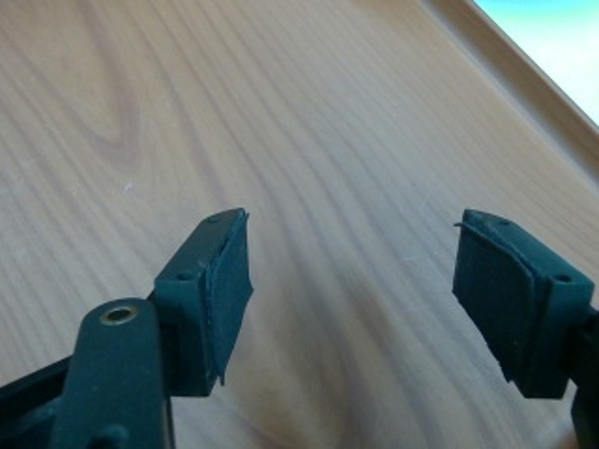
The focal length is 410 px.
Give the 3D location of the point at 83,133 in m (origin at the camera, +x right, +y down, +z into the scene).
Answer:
(-0.076, -0.032, 0.146)

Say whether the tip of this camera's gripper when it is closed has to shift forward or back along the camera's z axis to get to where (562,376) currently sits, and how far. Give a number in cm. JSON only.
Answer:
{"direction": "back", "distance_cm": 3.9}

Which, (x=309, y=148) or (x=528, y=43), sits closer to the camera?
(x=309, y=148)

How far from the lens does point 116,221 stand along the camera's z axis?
0.138 meters

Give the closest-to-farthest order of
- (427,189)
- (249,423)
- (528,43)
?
(249,423) → (427,189) → (528,43)

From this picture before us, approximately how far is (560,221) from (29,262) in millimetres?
182

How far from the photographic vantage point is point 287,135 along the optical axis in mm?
150

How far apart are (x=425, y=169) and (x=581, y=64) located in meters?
0.090

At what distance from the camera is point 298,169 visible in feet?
0.478

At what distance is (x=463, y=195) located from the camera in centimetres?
14.5

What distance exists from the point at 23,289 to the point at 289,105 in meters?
0.107

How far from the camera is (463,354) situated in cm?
12.8

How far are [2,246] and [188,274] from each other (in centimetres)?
9.7

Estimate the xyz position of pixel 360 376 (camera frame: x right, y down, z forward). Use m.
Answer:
(0.019, 0.047, 0.126)

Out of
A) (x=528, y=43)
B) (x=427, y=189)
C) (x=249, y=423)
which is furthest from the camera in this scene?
(x=528, y=43)

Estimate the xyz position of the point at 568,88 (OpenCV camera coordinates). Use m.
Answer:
(0.112, -0.057, 0.163)

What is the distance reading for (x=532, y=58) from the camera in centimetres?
15.1

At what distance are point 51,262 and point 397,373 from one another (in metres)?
0.115

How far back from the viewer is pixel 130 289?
13.2cm

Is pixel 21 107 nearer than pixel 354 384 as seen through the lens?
No

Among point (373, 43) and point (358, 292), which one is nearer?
point (358, 292)

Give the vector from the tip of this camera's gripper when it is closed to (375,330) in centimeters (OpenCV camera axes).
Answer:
(1.1, 2.8, 1.8)

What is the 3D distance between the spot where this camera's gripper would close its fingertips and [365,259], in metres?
0.027

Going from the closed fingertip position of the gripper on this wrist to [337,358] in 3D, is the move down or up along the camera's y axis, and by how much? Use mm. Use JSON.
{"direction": "down", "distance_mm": 36}

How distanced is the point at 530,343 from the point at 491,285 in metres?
0.015

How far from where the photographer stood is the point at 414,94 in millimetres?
157

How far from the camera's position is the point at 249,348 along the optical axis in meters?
0.127
